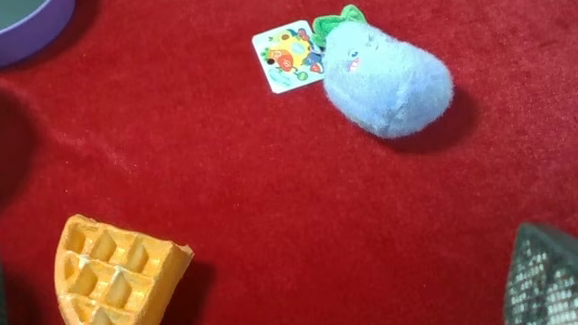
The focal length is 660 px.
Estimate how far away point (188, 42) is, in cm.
55.9
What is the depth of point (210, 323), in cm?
39.7
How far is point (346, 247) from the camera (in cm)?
41.5
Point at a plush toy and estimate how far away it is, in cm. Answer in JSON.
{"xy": [390, 87], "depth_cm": 42.4}
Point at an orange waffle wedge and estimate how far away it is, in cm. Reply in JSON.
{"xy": [116, 275], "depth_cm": 38.6}
